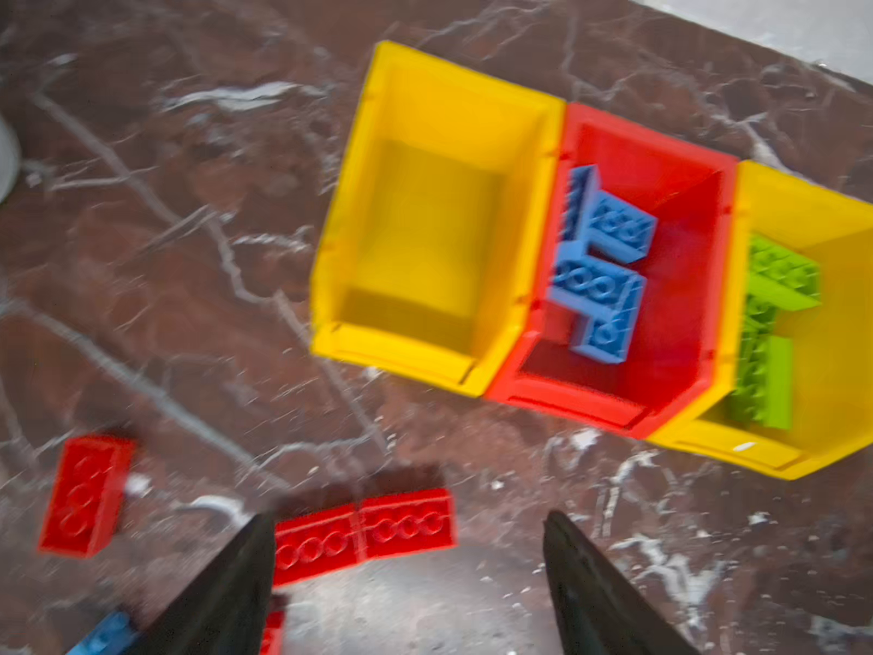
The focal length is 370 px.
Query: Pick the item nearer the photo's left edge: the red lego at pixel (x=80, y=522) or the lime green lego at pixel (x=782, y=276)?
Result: The red lego.
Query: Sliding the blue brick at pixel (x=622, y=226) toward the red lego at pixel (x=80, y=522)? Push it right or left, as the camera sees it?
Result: Left.
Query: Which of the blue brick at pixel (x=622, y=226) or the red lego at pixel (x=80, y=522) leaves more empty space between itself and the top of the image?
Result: The red lego.
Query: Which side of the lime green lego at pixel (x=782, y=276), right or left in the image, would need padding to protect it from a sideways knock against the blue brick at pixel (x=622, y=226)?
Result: Left.
